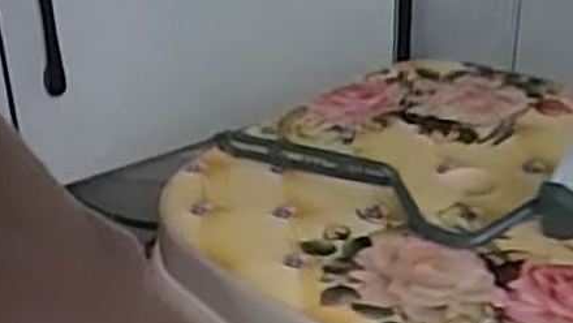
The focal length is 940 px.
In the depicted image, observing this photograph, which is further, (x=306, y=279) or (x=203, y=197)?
(x=203, y=197)

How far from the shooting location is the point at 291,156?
538mm

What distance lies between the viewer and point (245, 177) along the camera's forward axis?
20.83 inches

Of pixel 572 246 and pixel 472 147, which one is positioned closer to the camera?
pixel 572 246

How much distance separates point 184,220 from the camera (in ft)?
1.64

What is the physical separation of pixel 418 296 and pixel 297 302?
0.176ft

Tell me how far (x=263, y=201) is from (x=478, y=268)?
12.1 cm

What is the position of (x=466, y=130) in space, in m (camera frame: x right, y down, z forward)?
(0.106, -0.018, 0.576)

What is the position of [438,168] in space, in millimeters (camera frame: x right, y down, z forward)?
(84, 4, 539)

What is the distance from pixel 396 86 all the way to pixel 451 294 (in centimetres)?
23.5

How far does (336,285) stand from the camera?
1.426ft

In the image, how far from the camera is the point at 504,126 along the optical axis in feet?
1.87

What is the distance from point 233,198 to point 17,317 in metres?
0.29

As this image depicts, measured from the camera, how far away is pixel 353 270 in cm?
44.5

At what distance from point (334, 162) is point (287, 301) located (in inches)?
4.58

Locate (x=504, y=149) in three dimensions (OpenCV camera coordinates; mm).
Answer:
(122, -7, 551)

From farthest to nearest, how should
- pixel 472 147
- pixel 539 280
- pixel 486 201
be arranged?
pixel 472 147, pixel 486 201, pixel 539 280

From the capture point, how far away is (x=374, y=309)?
418mm

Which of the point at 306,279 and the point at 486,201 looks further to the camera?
the point at 486,201

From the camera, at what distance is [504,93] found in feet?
2.01

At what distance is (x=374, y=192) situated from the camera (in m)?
0.50

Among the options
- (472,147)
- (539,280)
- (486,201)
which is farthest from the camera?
(472,147)

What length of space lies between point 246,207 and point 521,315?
0.509 feet
